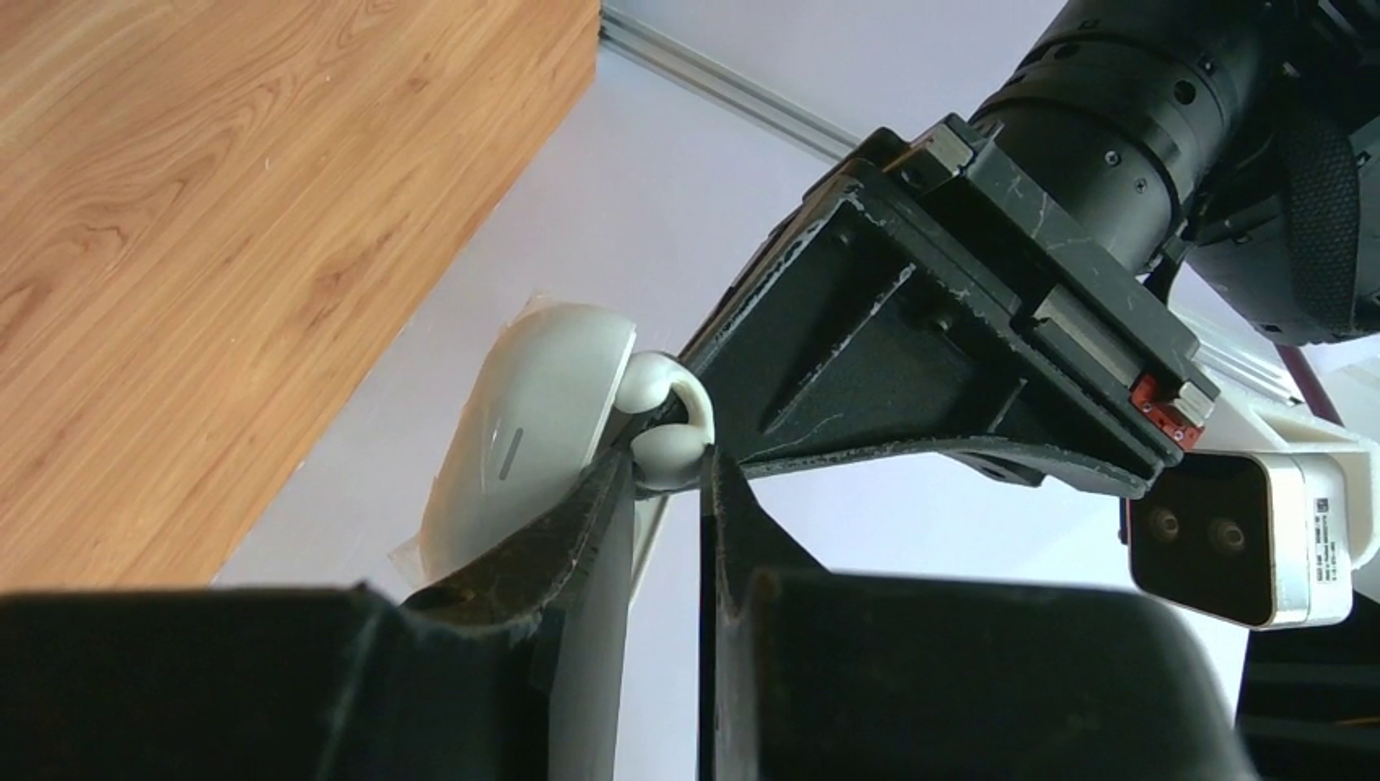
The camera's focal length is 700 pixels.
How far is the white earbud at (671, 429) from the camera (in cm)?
14.4
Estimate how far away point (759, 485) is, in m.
0.70
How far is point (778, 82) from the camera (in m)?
0.82
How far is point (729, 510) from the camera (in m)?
0.10
